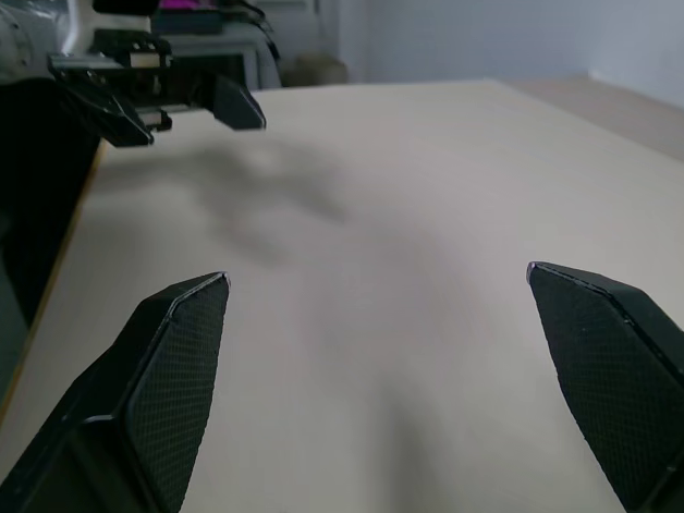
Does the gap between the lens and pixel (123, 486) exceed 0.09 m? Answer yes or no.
no
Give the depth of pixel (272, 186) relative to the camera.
0.375 m
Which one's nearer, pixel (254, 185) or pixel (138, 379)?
pixel (138, 379)
